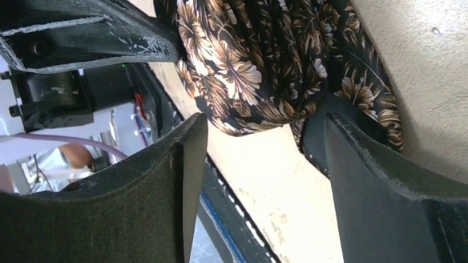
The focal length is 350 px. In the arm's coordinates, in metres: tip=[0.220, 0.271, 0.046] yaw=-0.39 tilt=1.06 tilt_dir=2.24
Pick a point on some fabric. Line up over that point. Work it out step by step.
Fabric: pixel (252, 0)
Going straight down, the gripper lands at: (265, 118)
Gap right in the image ≈ -0.007 m
Gap up in the image ≈ 0.049 m
Image right, in the arm's axes = (cos(yaw), sin(yaw)) = (cos(-0.39), sin(-0.39)) = (0.925, -0.380)
Image up, in the arm's axes = (-sin(yaw), cos(yaw)) = (0.380, 0.925)
Move = gap right * image right + gap up * image up = -0.007 * (0.925, -0.380) + 0.049 * (0.380, 0.925) = (0.012, 0.048) m
New position = tip + move = (0.220, 0.271) + (0.012, 0.048) = (0.232, 0.319) m
Length of the move = sqrt(0.012^2 + 0.048^2) = 0.049 m
Already lined up (within 0.02 m)? 0.049 >= 0.02, so no
